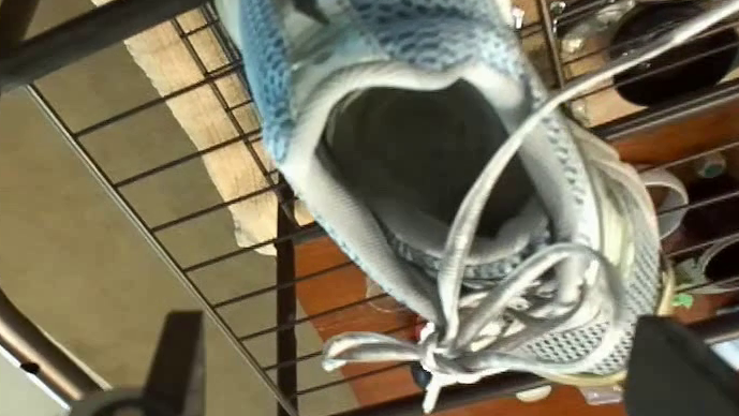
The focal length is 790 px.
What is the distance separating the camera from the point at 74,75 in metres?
1.53

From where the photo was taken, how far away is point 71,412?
0.360 ft

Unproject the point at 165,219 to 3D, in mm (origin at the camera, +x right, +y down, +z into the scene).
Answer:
(-470, 25, 1773)

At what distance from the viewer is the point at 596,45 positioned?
67.3 centimetres

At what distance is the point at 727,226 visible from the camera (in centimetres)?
82.7

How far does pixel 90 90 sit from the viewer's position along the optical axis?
155.5 centimetres

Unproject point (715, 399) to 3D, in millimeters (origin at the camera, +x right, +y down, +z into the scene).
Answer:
(56, 31, 135)

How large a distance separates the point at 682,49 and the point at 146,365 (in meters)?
1.86

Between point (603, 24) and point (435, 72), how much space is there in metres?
0.51

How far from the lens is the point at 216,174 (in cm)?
73.8

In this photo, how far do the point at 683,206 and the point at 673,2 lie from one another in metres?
0.21

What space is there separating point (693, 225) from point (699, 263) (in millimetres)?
51

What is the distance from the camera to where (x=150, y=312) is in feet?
6.71

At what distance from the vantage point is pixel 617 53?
67.0 centimetres

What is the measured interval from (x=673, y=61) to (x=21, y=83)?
0.54 meters

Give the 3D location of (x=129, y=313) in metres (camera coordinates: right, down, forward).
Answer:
(-0.644, 0.283, 2.037)

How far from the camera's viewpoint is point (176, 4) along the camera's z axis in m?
0.27

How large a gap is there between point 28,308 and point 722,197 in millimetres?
1756
